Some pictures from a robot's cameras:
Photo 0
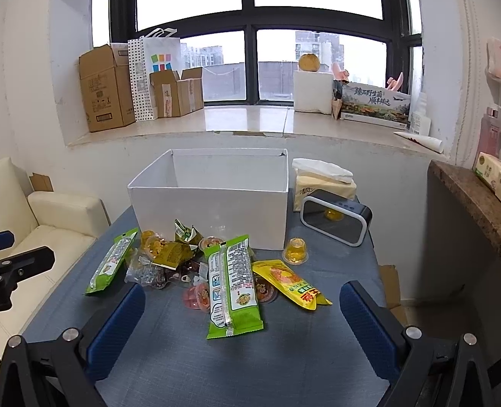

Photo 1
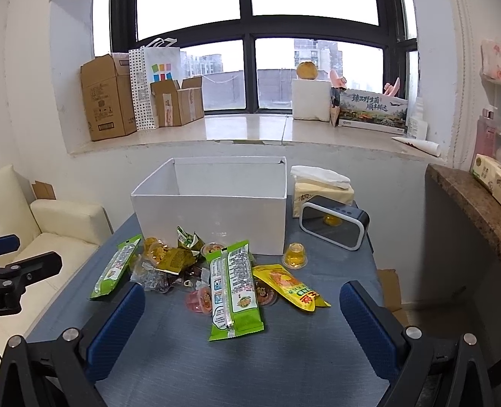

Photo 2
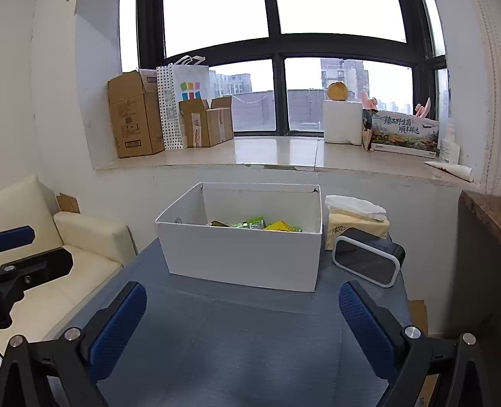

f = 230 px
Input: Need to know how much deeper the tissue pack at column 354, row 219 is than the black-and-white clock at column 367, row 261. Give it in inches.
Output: around 2.6 in
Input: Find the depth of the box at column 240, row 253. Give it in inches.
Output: around 14.5 in
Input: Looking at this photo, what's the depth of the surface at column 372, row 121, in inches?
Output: around 29.6 in
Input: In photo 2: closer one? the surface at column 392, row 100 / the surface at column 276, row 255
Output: the surface at column 276, row 255
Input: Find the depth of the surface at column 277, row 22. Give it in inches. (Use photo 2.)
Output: around 34.8 in
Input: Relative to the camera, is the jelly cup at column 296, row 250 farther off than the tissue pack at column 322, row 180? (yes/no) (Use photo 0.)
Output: no
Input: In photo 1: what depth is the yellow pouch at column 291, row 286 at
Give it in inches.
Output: around 12.3 in
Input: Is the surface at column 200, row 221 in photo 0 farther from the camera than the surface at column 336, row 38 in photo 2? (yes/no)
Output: no
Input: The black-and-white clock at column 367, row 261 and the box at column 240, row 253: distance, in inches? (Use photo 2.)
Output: around 8.9 in
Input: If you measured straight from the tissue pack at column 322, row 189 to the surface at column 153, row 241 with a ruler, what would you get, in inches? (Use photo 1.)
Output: around 14.3 in
